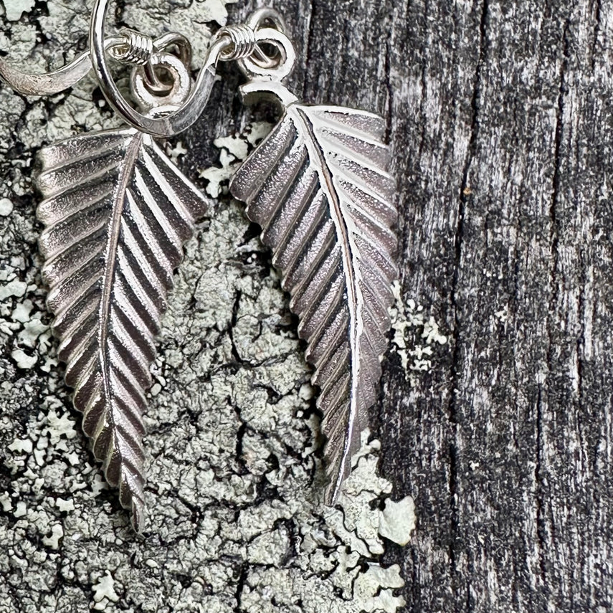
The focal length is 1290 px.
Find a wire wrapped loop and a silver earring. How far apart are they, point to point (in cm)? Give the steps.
Wire wrapped loop: at (132, 47), depth: about 8.2 cm
Silver earring: at (322, 234), depth: about 8.6 cm
Difference across the image: about 1.7 cm
Depth difference = 8.6 - 8.2 = 0.4 cm
Straight-line distance = sqrt(difference across the image^2 + depth difference^2) = sqrt(1.7^2 + 0.4^2) = 1.7 cm
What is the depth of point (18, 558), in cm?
8.5
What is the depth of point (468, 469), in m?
0.088
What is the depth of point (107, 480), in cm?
8.4
